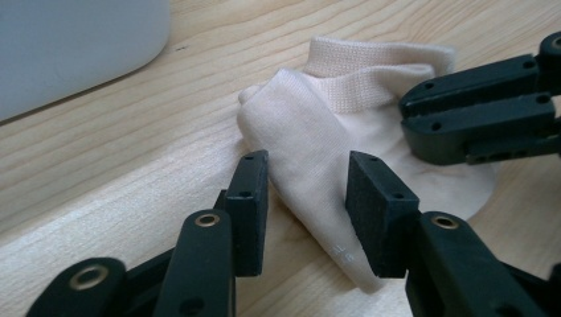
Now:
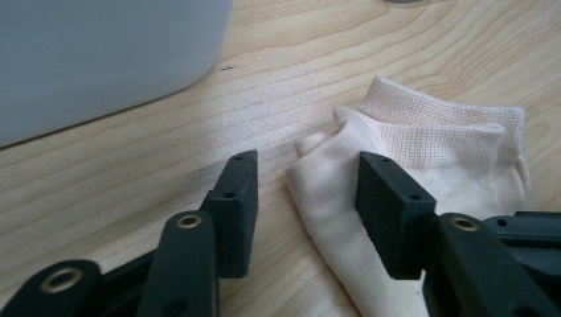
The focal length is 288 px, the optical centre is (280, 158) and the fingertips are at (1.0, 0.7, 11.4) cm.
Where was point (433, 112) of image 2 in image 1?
[367, 58]
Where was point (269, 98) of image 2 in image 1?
[221, 69]
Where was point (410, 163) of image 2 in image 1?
[351, 108]
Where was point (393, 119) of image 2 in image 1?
[334, 72]
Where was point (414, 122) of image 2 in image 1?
[352, 70]
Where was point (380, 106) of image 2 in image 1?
[320, 63]
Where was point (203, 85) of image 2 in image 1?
[159, 64]
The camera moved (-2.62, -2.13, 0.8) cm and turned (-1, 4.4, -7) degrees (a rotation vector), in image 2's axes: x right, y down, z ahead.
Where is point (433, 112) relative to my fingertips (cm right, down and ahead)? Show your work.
Match in image 1: (367, 58)
Lens distortion: small
Corrected for the turn = (367, 58) rotated by (1, -4.4, 7) degrees = (355, 64)
Parallax in x = 355 - 433 = -78 px
Pixels from centre = 355 - 280 = 75 px
Depth = (focal length * move right - pixels from centre * move ahead) / parallax = (288 * (-2.62) - 75 * 0.8) / (-78) = (-754.56 - 60) / (-78) = -814.56 / (-78) = 10.4 cm
Right of the camera = (x - centre x) * depth / focal length = (433 - 280) * 10.4 / 288 = 5.5 cm
Down from the camera = (y - centre y) * depth / focal length = (112 - 158) * 10.4 / 288 = -1.7 cm
Offset = (right, down, depth) - fingertips = (5.5, -1.7, 10.4) - (1.0, 0.7, 11.4) = (4.5, -2.4, -1.0) cm
Between the fingers? no
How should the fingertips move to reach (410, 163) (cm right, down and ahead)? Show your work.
Match in image 1: (351, 108)
Lens distortion: small
Corrected for the turn = (351, 108) rotated by (1, -4.4, 7) degrees = (334, 111)
Parallax in x = 334 - 410 = -76 px
Pixels from centre = 334 - 280 = 54 px
Depth = (focal length * move right - pixels from centre * move ahead) / parallax = (288 * (-2.62) - 54 * 0.8) / (-76) = (-754.56 - 43.2) / (-76) = -797.76 / (-76) = 10.5 cm
Right of the camera = (x - centre x) * depth / focal length = (410 - 280) * 10.5 / 288 = 4.7 cm
Down from the camera = (y - centre y) * depth / focal length = (163 - 158) * 10.5 / 288 = 0.2 cm
Offset = (right, down, depth) - fingertips = (4.7, 0.2, 10.5) - (1.0, 0.7, 11.4) = (3.7, -0.5, -0.9) cm
Between the fingers? maybe
